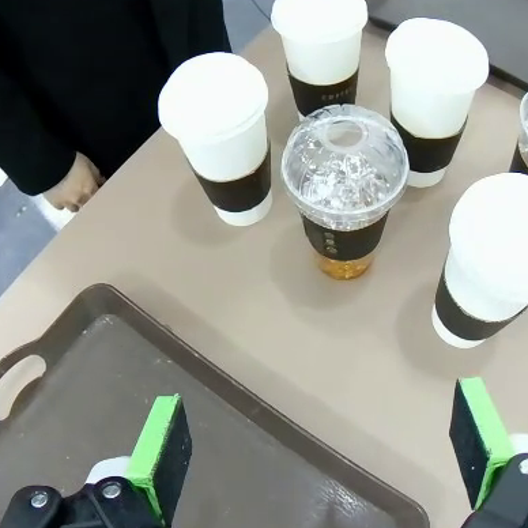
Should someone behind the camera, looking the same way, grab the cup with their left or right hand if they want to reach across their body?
left
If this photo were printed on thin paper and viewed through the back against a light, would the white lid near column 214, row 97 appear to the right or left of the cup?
right
